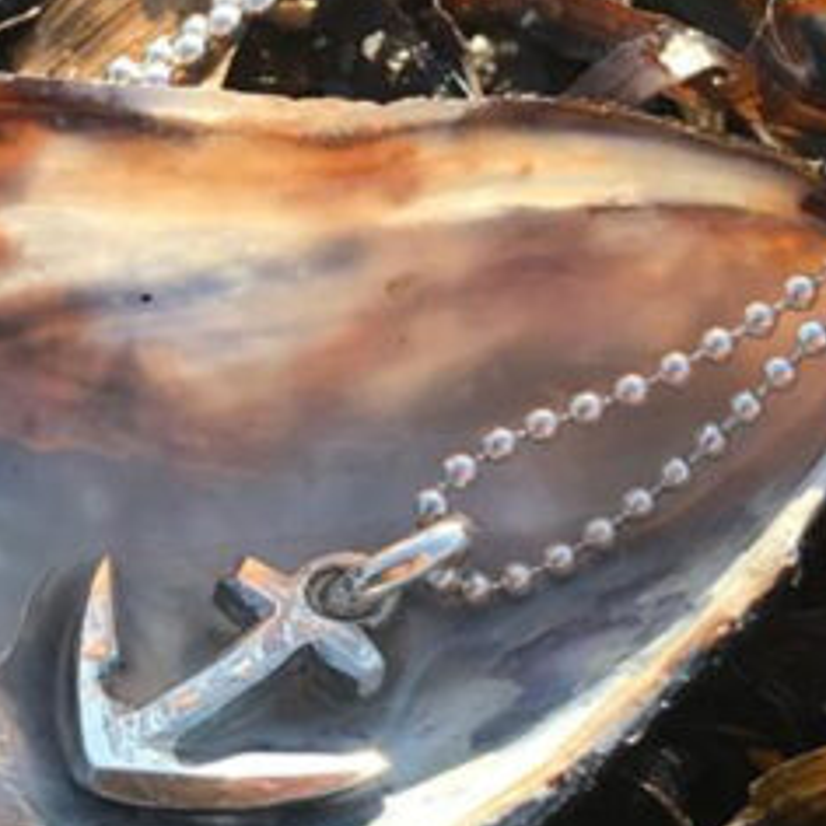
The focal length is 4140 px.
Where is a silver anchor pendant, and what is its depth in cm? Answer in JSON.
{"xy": [239, 670], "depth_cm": 19.9}
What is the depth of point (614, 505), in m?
0.205
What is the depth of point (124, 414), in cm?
20.5
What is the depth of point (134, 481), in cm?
20.5
